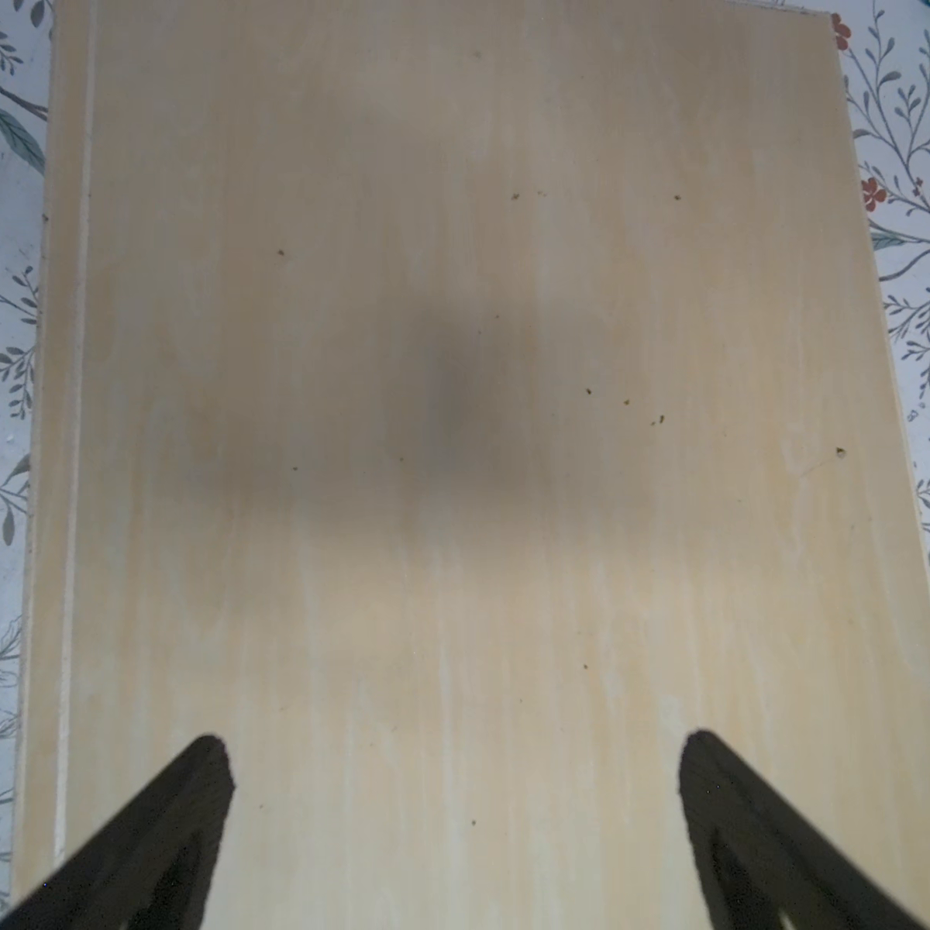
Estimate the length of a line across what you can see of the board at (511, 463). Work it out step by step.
Real size ≈ 29.7 cm
Edges: (33, 463), (908, 464)
Size in the image = √((908 − 33)² + (464 − 463)²) = 875 px
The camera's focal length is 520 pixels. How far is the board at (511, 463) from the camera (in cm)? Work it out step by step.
Distance = focal length × real size / size in the image = 520 × 29.7 / 875 = 17.7 cm
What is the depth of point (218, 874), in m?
0.14
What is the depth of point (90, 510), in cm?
15.0
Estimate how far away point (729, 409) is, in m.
0.19
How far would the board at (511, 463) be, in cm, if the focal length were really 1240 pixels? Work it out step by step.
Distance = focal length × real size / size in the image = 1240 × 29.7 / 875 = 42.1 cm
